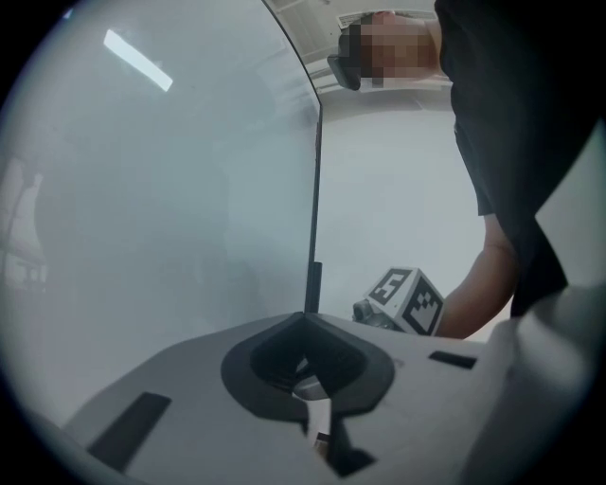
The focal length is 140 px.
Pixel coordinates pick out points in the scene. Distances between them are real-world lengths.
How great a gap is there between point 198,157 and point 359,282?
0.817m

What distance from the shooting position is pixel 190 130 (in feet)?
0.248

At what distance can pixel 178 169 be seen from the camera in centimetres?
7.4

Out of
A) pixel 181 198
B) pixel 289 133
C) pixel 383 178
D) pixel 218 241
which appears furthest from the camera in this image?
pixel 383 178

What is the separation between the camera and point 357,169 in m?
0.932

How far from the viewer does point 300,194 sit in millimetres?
250

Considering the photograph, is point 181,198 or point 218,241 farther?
point 218,241

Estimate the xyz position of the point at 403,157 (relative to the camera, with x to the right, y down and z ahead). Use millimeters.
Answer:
(716, -602, 803)

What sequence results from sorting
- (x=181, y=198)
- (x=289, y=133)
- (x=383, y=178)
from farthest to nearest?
(x=383, y=178), (x=289, y=133), (x=181, y=198)

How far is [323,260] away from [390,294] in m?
0.722

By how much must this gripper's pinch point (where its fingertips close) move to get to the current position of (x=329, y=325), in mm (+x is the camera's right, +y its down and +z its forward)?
(10, 1, -25)

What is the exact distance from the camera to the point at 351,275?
771 millimetres

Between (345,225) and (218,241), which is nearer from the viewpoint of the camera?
(218,241)

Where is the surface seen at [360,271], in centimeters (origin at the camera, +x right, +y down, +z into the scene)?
(31.9, 16.3, 75.6)

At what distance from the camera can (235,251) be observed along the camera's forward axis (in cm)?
12.3

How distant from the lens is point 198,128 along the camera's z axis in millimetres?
81

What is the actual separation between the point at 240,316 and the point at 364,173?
107.3 cm

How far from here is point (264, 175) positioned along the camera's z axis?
0.529 ft

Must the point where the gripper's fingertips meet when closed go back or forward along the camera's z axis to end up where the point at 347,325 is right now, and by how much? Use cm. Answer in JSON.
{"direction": "back", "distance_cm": 2.7}

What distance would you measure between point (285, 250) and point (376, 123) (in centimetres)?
149.0

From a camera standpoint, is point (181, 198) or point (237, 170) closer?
point (181, 198)

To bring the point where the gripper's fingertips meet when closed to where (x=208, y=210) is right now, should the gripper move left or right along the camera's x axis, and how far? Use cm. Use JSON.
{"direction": "left", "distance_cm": 8.2}

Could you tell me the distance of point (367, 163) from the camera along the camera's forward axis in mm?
910

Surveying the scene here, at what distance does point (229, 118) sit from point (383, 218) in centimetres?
86.6

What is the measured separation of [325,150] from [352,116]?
55.3cm

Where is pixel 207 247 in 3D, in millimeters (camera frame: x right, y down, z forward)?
(-73, 4, 98)

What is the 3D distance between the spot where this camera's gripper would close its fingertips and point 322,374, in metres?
0.051
